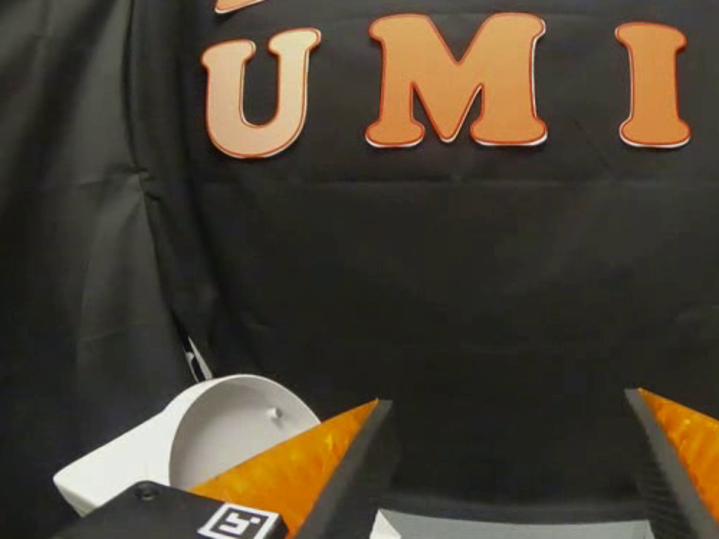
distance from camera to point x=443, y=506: 49 in
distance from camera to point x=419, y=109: 38 in
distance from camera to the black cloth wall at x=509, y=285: 38 in
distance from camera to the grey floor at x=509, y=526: 47 in
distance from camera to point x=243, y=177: 45 in
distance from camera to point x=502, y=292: 39 in
